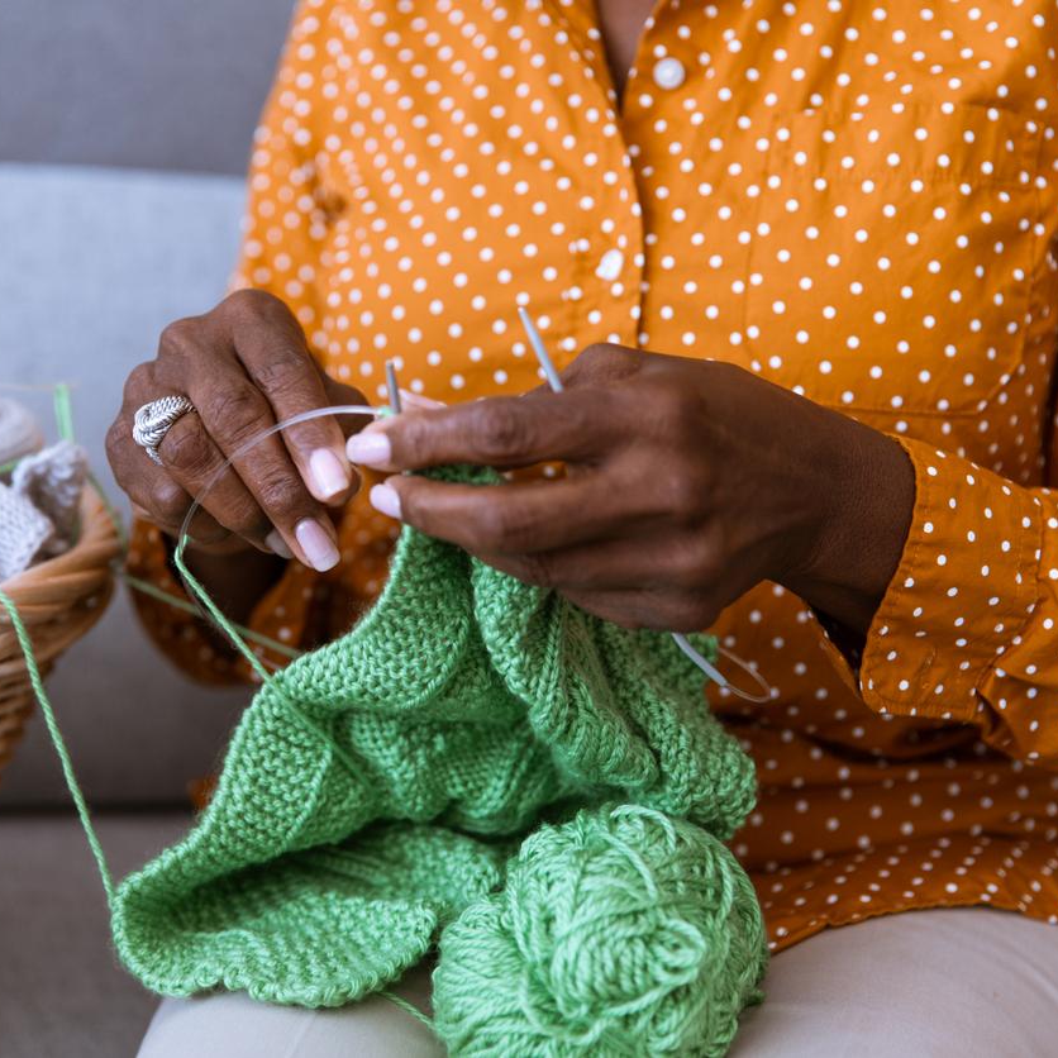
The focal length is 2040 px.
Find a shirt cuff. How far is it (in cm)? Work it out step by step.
Position in the image: (949, 592)
Opposite edges: (908, 715), (987, 471)
Size in the image = √((987 - 908)² + (715 - 471)²) = 256 px
True size ≈ 8.0 cm
Depth = focal length × true size / size in the image = 2040 × 8.0 / 256 = 63.8 cm
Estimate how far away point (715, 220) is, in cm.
72.0
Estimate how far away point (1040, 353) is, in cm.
72.2
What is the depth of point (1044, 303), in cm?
72.1
